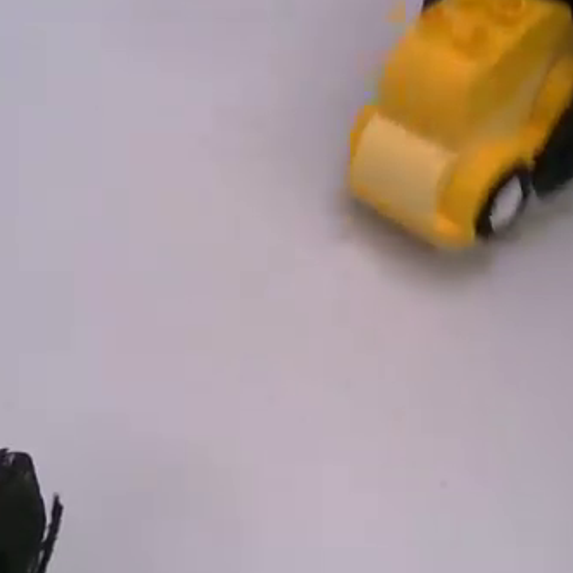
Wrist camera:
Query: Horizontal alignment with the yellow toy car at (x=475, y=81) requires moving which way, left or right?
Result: right
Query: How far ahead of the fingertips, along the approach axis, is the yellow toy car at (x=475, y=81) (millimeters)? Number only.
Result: 122
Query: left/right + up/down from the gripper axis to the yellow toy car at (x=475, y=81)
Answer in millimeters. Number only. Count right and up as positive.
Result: 31, 31
